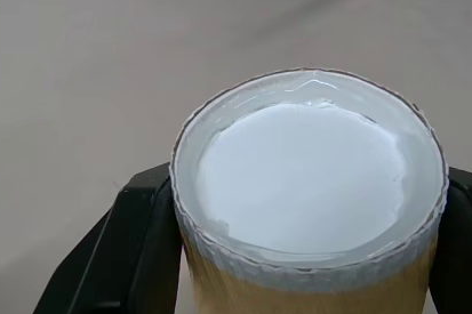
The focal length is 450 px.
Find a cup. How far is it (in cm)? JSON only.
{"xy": [309, 174], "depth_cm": 8.7}
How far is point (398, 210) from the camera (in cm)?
7.7
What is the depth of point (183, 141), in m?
0.09
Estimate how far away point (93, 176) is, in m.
0.20
